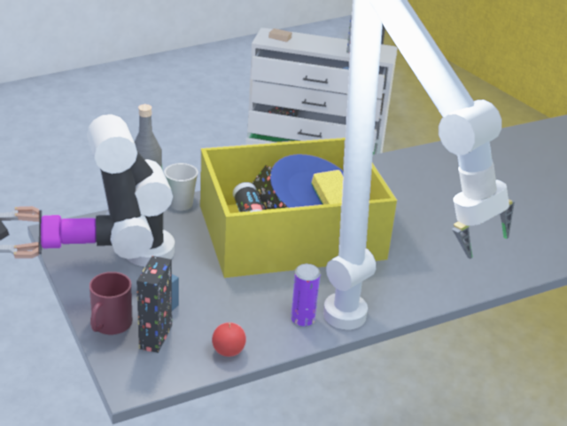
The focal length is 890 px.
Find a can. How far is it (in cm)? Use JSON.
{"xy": [305, 295], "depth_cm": 187.1}
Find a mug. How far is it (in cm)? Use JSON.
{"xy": [111, 308], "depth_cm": 182.3}
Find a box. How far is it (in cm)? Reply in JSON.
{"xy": [154, 303], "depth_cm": 175.5}
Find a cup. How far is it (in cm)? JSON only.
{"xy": [182, 185], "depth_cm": 220.6}
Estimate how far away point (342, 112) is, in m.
3.74
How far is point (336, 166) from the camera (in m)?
2.22
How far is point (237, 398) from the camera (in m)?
2.88
